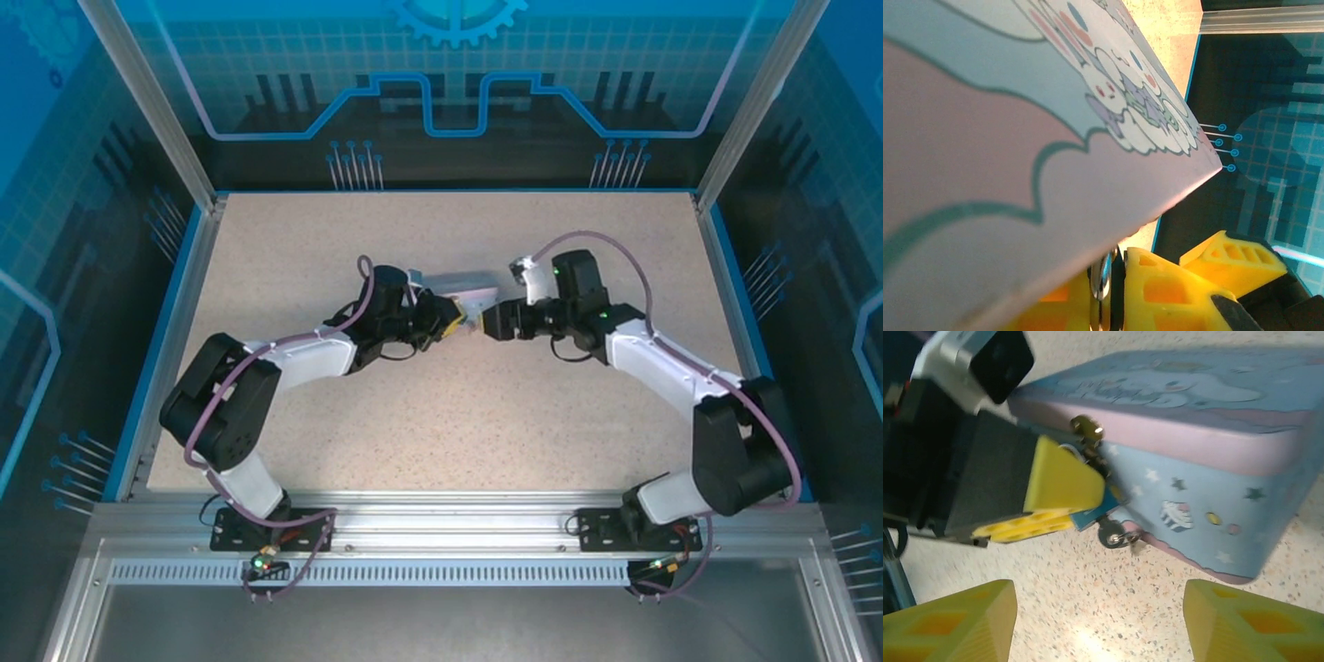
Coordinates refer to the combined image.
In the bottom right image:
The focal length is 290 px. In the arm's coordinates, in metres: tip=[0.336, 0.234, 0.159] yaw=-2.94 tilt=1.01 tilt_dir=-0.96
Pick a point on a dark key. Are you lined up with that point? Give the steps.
Dark key: pixel (1113, 536)
Going straight down, the gripper lands at: (1213, 607)
Offset right in the picture ~ -0.015 m
Offset up in the picture ~ 0.030 m
Picture right, in the arm's axes = (cos(yaw), sin(yaw)) = (cos(-2.94), sin(-2.94)) = (-0.980, -0.200)
Picture up, in the arm's axes = (-sin(yaw), cos(yaw)) = (0.200, -0.980)
Move = offset right * picture right + offset up * picture up = -0.015 * (-0.980, -0.200) + 0.030 * (0.200, -0.980) = (0.021, -0.026) m
Target = tip + move = (0.336, 0.234) + (0.021, -0.026) = (0.357, 0.208) m
Length of the move = sqrt(0.021**2 + (-0.026)**2) = 0.033 m
Lined up (within 0.02 m)? 0.033 >= 0.02, so no
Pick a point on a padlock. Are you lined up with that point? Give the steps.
Padlock: pixel (1087, 429)
Going straight down, the gripper lands at: (1213, 607)
Offset right in the picture ~ -0.016 m
Offset up in the picture ~ 0.079 m
Picture right, in the arm's axes = (cos(yaw), sin(yaw)) = (cos(-2.94), sin(-2.94)) = (-0.980, -0.200)
Picture up, in the arm's axes = (-sin(yaw), cos(yaw)) = (0.200, -0.980)
Move = offset right * picture right + offset up * picture up = -0.016 * (-0.980, -0.200) + 0.079 * (0.200, -0.980) = (0.031, -0.074) m
Target = tip + move = (0.336, 0.234) + (0.031, -0.074) = (0.367, 0.160) m
Length of the move = sqrt(0.031**2 + (-0.074)**2) = 0.080 m
Lined up (within 0.02 m)? 0.080 >= 0.02, so no
